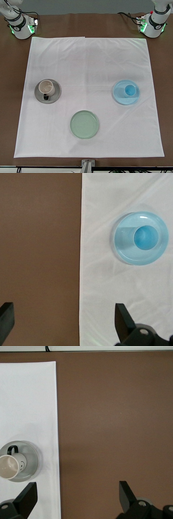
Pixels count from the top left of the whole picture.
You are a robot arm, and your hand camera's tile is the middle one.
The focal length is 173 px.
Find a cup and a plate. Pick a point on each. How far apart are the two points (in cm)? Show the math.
Cup: at (145, 238), depth ~ 58.4 cm
Plate: at (126, 251), depth ~ 59.6 cm
Gap across the image ~ 7.9 cm
Depth gap = 59.6 - 58.4 = 1.2 cm
Straight-line distance = sqrt(gap across the image**2 + depth gap**2) = sqrt(7.9**2 + 1.2**2) = 8.0 cm
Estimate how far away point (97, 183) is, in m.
0.56
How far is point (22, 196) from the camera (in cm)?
57.6
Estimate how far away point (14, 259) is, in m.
0.61
